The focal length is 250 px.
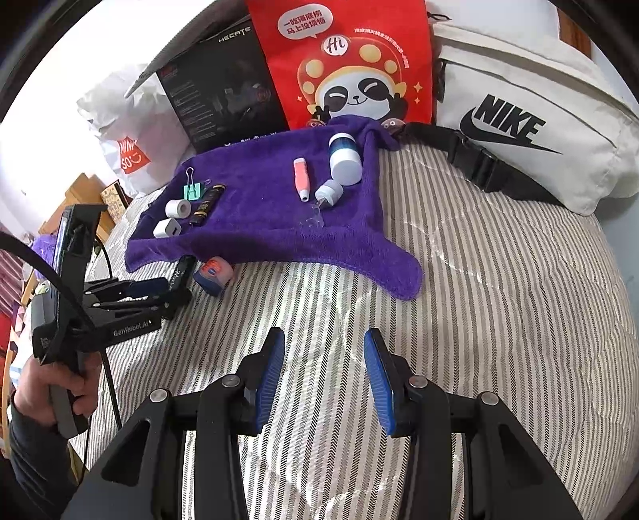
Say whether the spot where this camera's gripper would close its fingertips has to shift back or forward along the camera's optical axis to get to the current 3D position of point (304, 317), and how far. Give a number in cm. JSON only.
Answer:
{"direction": "forward", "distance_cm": 6.6}

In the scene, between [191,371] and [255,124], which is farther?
[255,124]

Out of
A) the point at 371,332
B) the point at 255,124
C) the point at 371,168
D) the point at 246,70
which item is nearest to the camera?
the point at 371,332

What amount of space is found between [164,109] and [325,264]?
43.8 centimetres

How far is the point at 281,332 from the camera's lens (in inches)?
4.45

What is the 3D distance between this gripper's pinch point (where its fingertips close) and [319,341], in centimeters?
5.4

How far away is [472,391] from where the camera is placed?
0.132 metres

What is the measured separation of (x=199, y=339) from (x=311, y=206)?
178 mm

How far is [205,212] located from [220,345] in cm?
18.7

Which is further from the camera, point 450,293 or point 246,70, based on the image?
point 246,70

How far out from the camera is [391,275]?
178 millimetres

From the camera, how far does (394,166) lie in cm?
28.0

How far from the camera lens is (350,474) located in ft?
0.393

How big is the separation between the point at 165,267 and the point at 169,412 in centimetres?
27.2

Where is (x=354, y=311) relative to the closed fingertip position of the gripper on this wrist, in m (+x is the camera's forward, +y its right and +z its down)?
(0.058, 0.022, -0.006)

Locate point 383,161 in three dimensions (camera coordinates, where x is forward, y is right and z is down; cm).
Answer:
(29.0, 7.7, -14.3)

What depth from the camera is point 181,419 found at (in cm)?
6.1

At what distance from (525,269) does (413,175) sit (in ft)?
0.550

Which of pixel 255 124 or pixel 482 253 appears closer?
pixel 482 253

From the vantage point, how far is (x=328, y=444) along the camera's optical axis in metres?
0.135

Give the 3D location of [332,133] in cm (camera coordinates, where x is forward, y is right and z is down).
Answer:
(29.9, 1.1, -19.0)

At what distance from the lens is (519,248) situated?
181 millimetres

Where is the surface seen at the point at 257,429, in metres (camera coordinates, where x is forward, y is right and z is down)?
(0.064, -0.021, 0.050)

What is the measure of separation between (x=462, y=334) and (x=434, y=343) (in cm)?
2.3

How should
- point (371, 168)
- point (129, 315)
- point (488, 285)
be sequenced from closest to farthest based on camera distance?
point (129, 315), point (488, 285), point (371, 168)

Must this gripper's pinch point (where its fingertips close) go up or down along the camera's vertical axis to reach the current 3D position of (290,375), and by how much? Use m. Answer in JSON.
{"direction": "down", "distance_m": 0.040}

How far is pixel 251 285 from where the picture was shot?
0.736ft
